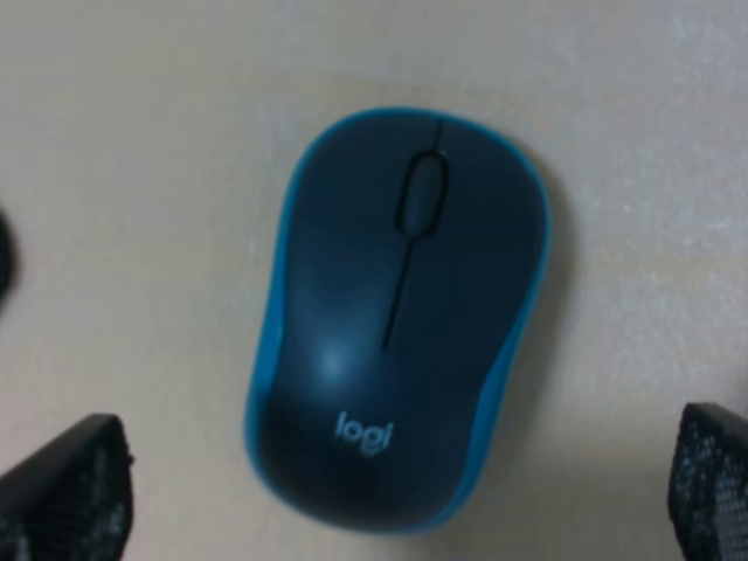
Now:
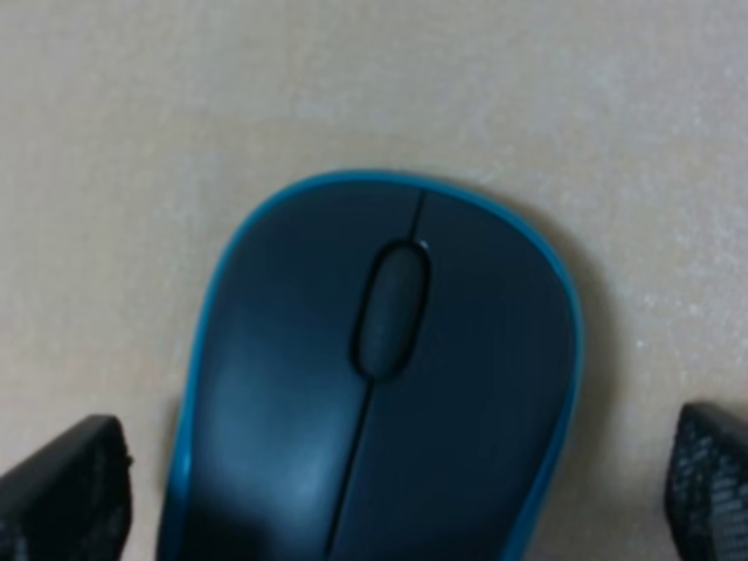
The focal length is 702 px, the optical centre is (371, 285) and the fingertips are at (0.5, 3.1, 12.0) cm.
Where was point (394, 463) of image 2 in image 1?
[425, 296]
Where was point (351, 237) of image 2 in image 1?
[393, 147]
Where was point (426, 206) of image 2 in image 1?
[444, 127]
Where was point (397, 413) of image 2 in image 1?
[427, 262]
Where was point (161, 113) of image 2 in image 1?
[242, 70]
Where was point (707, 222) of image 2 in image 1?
[638, 147]
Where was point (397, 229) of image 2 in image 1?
[425, 142]
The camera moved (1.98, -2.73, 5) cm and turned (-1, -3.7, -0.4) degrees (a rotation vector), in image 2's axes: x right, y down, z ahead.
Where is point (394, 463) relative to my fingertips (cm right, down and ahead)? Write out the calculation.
Same point in image 1: (425, 296)
Lens distortion: small
With the camera's turn undone = (425, 296) rotated by (1, 3.7, 0.4) degrees = (471, 284)
Shift in y = 284 - 463 = -179 px
Pixels from centre = 284 - 285 = -1 px
Depth = (focal length × move down - pixels from centre × move ahead) / shift = (702 × (-2.73) - (-1) × 5) / (-179) = (-1916.46 - (-5)) / (-179) = -1911.46 / (-179) = 10.7 cm
Right of the camera = (x - centre x) × depth / focal length = (394 - 371) × 10.7 / 702 = 0.4 cm
Down from the camera = (y - centre y) × depth / focal length = (463 - 285) × 10.7 / 702 = 2.7 cm
From the fingertips = (right, down, depth) - fingertips = (0.4, 2.7, 10.7) - (0.5, 3.1, 12.0) = (-0.1, -0.4, -1.3) cm
Between the fingers? yes
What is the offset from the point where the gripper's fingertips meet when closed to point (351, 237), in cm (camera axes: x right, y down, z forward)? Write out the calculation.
Same point in image 1: (393, 147)
Lens distortion: small
With the camera's turn undone = (393, 147) rotated by (1, 3.7, 0.4) degrees = (440, 134)
Shift in y = 134 - 237 = -103 px
Pixels from centre = 134 - 285 = -151 px
Depth = (focal length × move down - pixels from centre × move ahead) / shift = (702 × (-2.73) - (-151) × 5) / (-103) = (-1916.46 - (-755)) / (-103) = -1161.46 / (-103) = 11.3 cm
Right of the camera = (x - centre x) × depth / focal length = (351 - 371) × 11.3 / 702 = -0.3 cm
Down from the camera = (y - centre y) × depth / focal length = (237 - 285) × 11.3 / 702 = -0.8 cm
From the fingertips = (right, down, depth) - fingertips = (-0.3, -0.8, 11.3) - (0.5, 3.1, 12.0) = (-0.8, -3.9, -0.7) cm
Between the fingers? no
